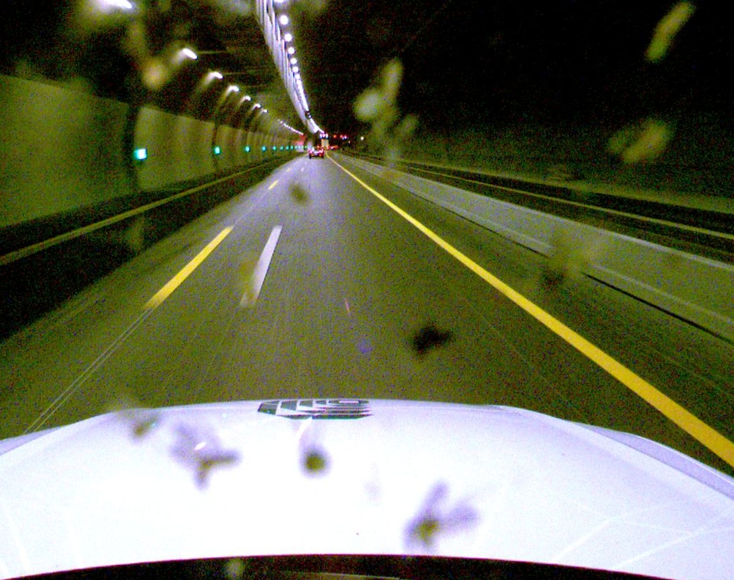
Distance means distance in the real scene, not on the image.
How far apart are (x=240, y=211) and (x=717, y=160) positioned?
12.4m

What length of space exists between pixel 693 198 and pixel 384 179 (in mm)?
14325

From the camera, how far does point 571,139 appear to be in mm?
27948

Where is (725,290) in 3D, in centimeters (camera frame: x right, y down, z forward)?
(271, -4, 561)

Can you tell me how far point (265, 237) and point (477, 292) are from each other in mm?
4934

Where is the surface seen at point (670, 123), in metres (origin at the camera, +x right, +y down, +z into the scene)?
(8.84, -4.87, 20.32)

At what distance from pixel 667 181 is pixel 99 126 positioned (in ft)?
54.7

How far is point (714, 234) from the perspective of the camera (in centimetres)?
1135

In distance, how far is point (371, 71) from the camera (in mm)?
55478

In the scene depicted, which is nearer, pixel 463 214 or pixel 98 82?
pixel 463 214

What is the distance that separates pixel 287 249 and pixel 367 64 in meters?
45.4

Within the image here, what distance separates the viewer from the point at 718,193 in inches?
708

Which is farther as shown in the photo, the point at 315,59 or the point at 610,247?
the point at 315,59

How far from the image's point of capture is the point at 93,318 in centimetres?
607

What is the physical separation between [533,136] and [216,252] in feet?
84.6

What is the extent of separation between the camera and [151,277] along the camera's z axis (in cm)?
795

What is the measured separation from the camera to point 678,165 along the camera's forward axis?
20138 mm

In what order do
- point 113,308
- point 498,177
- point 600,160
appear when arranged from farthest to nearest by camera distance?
point 498,177 > point 600,160 > point 113,308

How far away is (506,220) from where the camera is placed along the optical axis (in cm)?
1119

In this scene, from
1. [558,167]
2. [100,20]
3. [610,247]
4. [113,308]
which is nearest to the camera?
[113,308]

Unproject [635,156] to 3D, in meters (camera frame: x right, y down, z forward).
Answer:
(8.63, -4.33, 22.62)

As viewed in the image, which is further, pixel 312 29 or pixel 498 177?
pixel 312 29

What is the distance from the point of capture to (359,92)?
242ft
